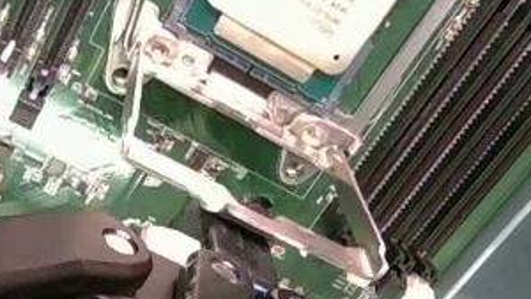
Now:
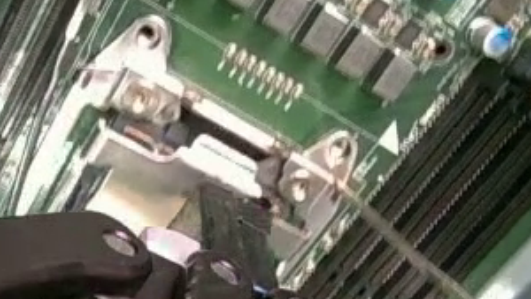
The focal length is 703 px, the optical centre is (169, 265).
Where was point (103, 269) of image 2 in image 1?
on the gripper
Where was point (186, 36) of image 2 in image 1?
out of view
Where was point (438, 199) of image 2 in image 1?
out of view
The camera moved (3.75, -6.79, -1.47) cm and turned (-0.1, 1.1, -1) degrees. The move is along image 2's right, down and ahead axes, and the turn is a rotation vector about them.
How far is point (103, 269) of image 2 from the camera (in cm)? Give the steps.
Match in image 1: it moves with the camera, so can't triangulate
Depth by eye ≈ 10.9 cm
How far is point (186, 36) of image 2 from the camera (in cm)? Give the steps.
Match in image 1: out of view, so can't triangulate
Depth by eye ≈ 16.2 cm
